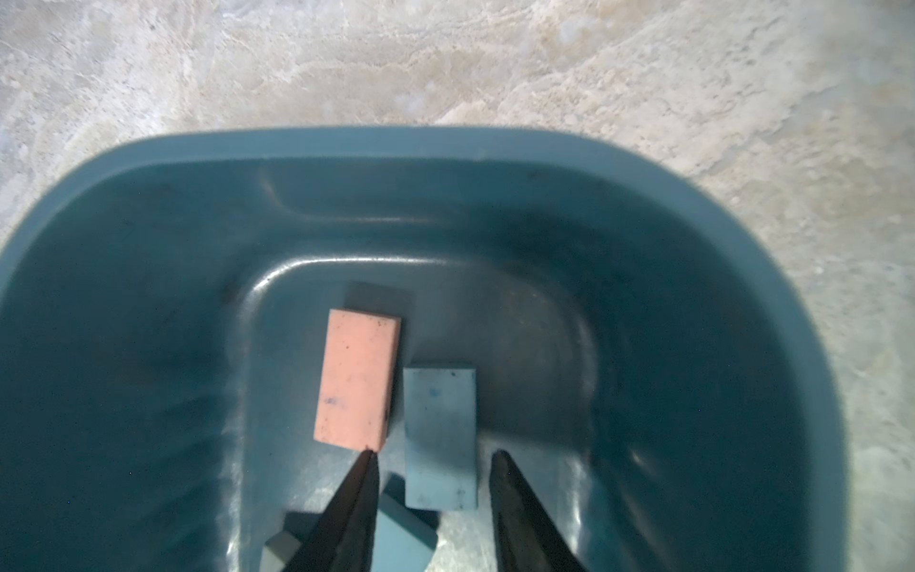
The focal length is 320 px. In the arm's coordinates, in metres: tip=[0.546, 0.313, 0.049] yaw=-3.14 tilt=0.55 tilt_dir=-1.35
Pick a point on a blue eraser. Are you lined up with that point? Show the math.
Blue eraser: pixel (439, 434)
Where the gripper would land: (444, 449)
Error right in the picture ≈ -0.002 m
Error up in the picture ≈ 0.004 m
Picture right, in the arm's axes = (cos(yaw), sin(yaw)) = (cos(-3.14), sin(-3.14)) = (-1.000, -0.002)
Picture up, in the arm's axes = (-sin(yaw), cos(yaw)) = (0.002, -1.000)
Move = error right * picture right + error up * picture up = -0.002 * (-1.000, -0.002) + 0.004 * (0.002, -1.000) = (0.002, -0.004) m
Goal = tip + move = (0.546, 0.313) + (0.002, -0.004) = (0.548, 0.309) m
Length of the move = sqrt(0.002^2 + (-0.004)^2) = 0.004 m
Lined up (within 0.02 m)? 0.004 < 0.02, so yes
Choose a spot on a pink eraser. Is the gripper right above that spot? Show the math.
Pink eraser: pixel (358, 380)
Where the gripper would land: (444, 449)
Error right in the picture ≈ -0.030 m
Error up in the picture ≈ 0.020 m
Picture right, in the arm's axes = (cos(yaw), sin(yaw)) = (cos(-3.14), sin(-3.14)) = (-1.000, -0.002)
Picture up, in the arm's axes = (-sin(yaw), cos(yaw)) = (0.002, -1.000)
Move = error right * picture right + error up * picture up = -0.030 * (-1.000, -0.002) + 0.020 * (0.002, -1.000) = (0.030, -0.020) m
Goal = tip + move = (0.546, 0.313) + (0.030, -0.020) = (0.576, 0.293) m
Length of the move = sqrt(0.030^2 + (-0.020)^2) = 0.036 m
Lined up (within 0.02 m)? 0.036 >= 0.02, so no
